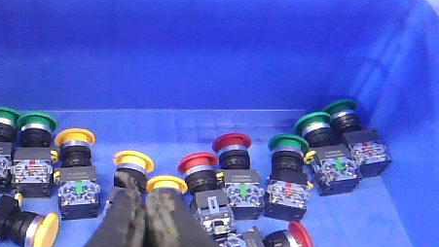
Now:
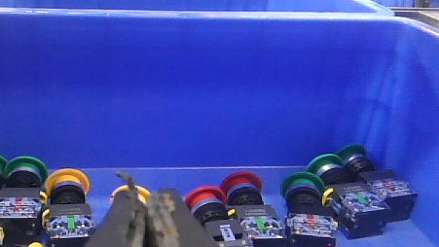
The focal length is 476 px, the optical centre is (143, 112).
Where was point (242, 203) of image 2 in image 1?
[231, 167]
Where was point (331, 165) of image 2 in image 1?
[319, 124]
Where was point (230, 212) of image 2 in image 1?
[218, 176]
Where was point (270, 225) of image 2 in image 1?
[251, 191]
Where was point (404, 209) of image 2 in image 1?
[376, 170]
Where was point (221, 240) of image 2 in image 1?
[207, 212]
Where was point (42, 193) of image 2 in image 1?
[53, 151]
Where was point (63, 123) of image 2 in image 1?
[69, 75]
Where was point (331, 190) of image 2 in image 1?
[314, 152]
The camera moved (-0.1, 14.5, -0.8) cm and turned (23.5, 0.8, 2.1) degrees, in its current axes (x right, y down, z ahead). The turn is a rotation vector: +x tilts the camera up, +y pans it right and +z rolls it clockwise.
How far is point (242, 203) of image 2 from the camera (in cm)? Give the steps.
Same point in image 1: (231, 167)
Lens distortion: small
Without the rotation = (231, 167) rotated by (-23.5, -0.8, -2.1) degrees = (243, 383)
Disparity in y = 383 - 203 = 180 px
Pixels from centre = 383 - 112 = 271 px
Depth = (focal length × move down - pixels from centre × move ahead) / disparity = (476 × 14.5 - 271 × (-0.8)) / 180 = (6902 - (-216.8)) / 180 = 7118.8 / 180 = 39.5 cm
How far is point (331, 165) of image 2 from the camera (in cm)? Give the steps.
Same point in image 1: (319, 124)
Lens distortion: small
Without the rotation = (319, 124) rotated by (-23.5, -0.8, -2.1) degrees = (333, 325)
Disparity in y = 325 - 165 = 160 px
Pixels from centre = 325 - 112 = 213 px
Depth = (focal length × move down - pixels from centre × move ahead) / disparity = (476 × 14.5 - 213 × (-0.8)) / 160 = (6902 - (-170.4)) / 160 = 7072.4 / 160 = 44.2 cm
